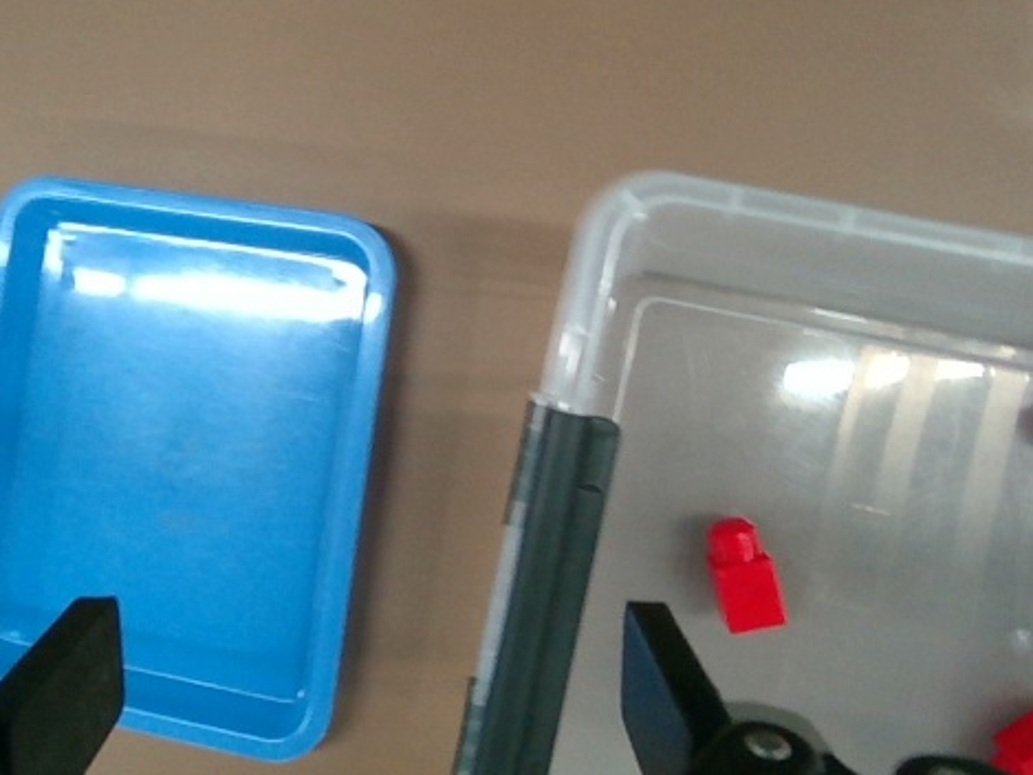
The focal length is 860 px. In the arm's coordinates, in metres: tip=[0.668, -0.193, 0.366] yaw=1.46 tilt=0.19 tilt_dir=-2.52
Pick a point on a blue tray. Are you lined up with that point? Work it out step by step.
Blue tray: pixel (177, 373)
Spot straight below the gripper: (486, 459)
Error right in the image ≈ -0.199 m
Error up in the image ≈ 0.057 m
Image right, in the arm's axes = (cos(yaw), sin(yaw)) = (cos(1.46), sin(1.46)) = (0.111, 0.994)
Image up, in the arm's axes = (-sin(yaw), cos(yaw)) = (-0.994, 0.111)
Move = error right · image right + error up · image up = -0.199 · (0.111, 0.994) + 0.057 · (-0.994, 0.111) = (-0.079, -0.191) m
New position = tip + move = (0.668, -0.193) + (-0.079, -0.191) = (0.589, -0.384) m
Distance to move = √((-0.079)² + (-0.191)²) = 0.207 m
Lined up (within 0.02 m)? 0.207 ≥ 0.02, so no
